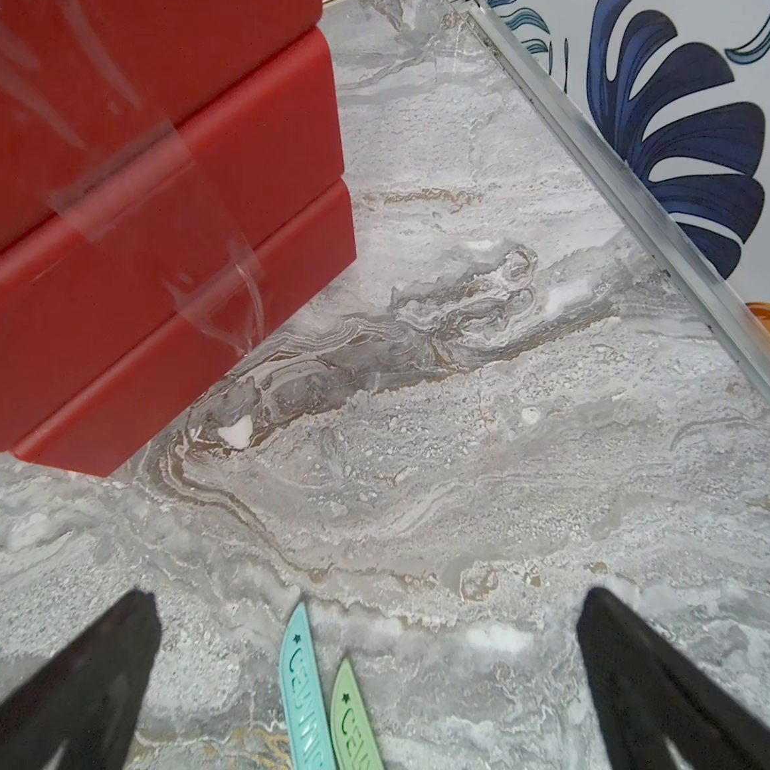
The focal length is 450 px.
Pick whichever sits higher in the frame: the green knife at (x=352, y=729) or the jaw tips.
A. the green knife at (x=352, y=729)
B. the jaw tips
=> B
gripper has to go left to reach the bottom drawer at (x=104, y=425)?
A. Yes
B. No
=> A
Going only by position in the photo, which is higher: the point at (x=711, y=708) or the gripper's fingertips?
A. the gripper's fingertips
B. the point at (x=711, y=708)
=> A
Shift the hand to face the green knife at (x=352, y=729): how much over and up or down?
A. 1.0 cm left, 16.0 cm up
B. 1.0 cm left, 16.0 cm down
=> B
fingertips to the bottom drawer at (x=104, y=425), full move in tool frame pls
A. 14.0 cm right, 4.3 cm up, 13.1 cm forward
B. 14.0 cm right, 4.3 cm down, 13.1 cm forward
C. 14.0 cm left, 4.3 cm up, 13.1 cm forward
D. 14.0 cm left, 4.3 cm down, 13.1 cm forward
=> D
